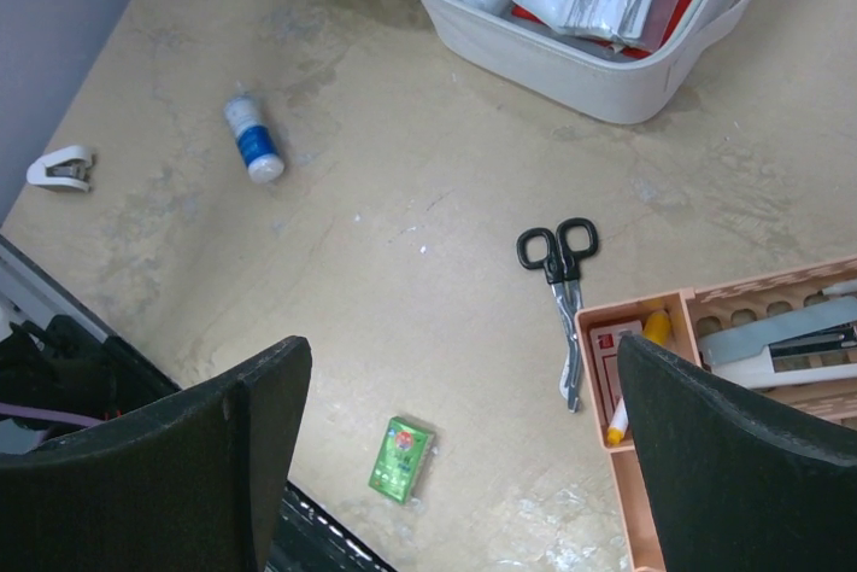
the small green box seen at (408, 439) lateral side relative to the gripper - Left.
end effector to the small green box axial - 83 millimeters.
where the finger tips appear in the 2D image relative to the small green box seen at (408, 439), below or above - Above.
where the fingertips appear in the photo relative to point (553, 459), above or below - Above.
